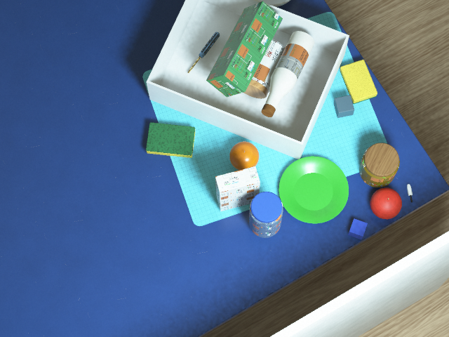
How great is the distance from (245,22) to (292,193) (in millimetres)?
425

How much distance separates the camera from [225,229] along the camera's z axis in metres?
2.700

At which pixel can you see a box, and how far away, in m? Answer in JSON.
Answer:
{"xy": [237, 188], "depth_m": 2.554}

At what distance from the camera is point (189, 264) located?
2.676 m

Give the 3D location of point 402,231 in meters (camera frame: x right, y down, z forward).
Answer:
(0.535, 0.189, 3.393)

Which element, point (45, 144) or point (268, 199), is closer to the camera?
point (268, 199)

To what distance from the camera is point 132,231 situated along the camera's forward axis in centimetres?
270.1

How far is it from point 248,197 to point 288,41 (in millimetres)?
399

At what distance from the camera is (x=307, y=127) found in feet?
8.674

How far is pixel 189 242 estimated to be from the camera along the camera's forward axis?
269.2 centimetres

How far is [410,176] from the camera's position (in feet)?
8.967

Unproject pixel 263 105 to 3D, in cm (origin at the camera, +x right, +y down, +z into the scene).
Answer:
(9.6, -15.5, 278.5)

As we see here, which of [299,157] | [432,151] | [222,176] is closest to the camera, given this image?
[222,176]

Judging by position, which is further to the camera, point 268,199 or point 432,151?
point 432,151

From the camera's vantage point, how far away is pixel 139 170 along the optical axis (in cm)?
274.4

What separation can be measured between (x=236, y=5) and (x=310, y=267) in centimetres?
67.7

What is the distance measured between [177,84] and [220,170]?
246 millimetres

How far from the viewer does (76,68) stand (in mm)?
2823
